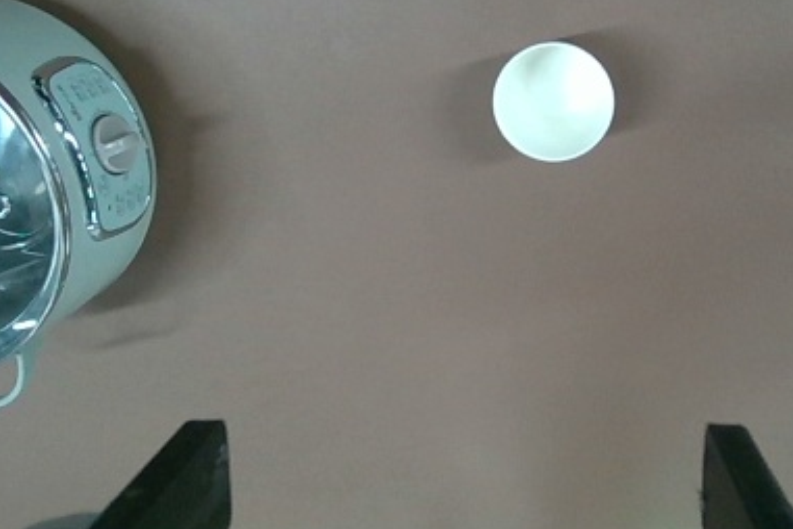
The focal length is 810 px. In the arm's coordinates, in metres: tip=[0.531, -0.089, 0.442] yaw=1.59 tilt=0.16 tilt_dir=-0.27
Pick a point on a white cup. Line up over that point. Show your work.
White cup: pixel (554, 101)
Spot straight below the gripper: (527, 109)
Error right in the picture: about 0.018 m
Error up in the picture: about 0.005 m
Picture right, in the arm's axes = (cos(yaw), sin(yaw)) = (cos(1.59), sin(1.59)) = (-0.019, 1.000)
Picture up, in the arm's axes = (-sin(yaw), cos(yaw)) = (-1.000, -0.019)
Move = error right * picture right + error up * picture up = 0.018 * (-0.019, 1.000) + 0.005 * (-1.000, -0.019) = (-0.005, 0.018) m
New position = tip + move = (0.531, -0.089) + (-0.005, 0.018) = (0.526, -0.071) m
Length of the move = sqrt((-0.005)^2 + 0.018^2) = 0.019 m
Lined up before moving (within 0.02 m)? 0.019 < 0.02, so yes
